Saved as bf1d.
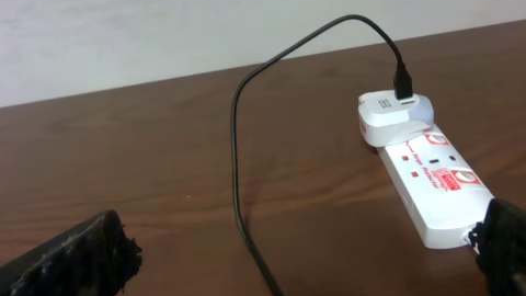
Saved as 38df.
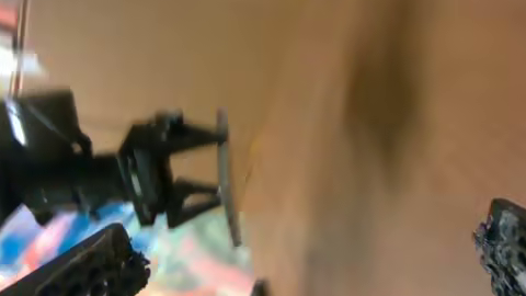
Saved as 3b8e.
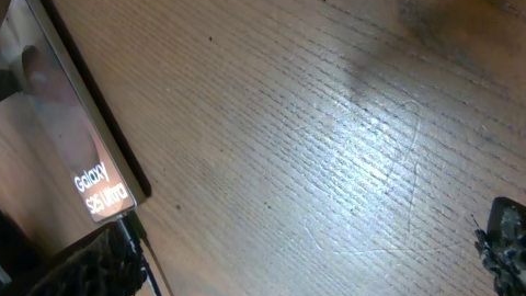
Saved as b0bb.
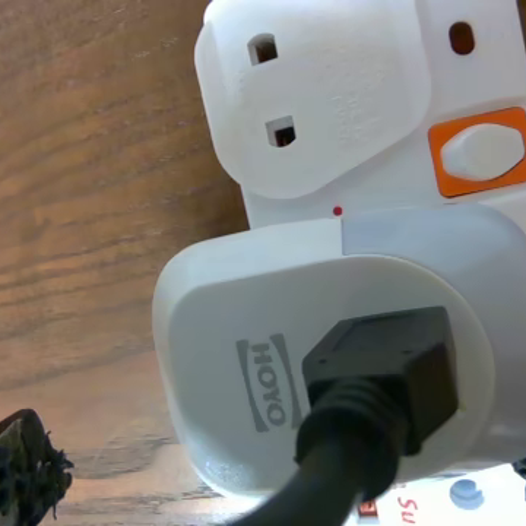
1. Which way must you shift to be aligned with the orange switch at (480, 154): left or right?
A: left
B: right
B: right
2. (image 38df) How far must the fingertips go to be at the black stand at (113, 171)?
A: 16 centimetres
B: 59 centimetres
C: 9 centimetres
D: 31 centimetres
D: 31 centimetres
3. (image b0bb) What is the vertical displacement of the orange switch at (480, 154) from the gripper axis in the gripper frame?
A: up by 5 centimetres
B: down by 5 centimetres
A: up by 5 centimetres
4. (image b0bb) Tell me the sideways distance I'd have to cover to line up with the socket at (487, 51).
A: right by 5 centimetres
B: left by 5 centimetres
A: right by 5 centimetres
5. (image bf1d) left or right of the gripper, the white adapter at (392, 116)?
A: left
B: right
B: right
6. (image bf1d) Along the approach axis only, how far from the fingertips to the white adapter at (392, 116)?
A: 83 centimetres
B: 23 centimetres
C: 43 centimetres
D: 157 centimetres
B: 23 centimetres
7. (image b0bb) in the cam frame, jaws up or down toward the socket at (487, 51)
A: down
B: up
B: up
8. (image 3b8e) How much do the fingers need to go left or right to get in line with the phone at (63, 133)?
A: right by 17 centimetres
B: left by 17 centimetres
B: left by 17 centimetres
